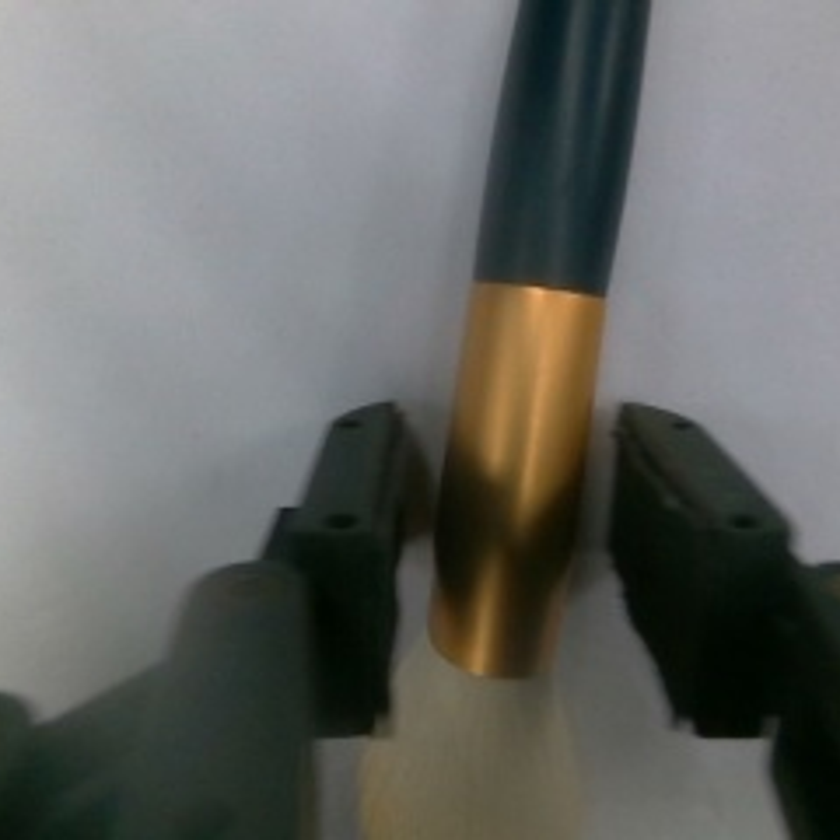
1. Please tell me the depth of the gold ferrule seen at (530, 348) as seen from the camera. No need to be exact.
Roughly 3 in
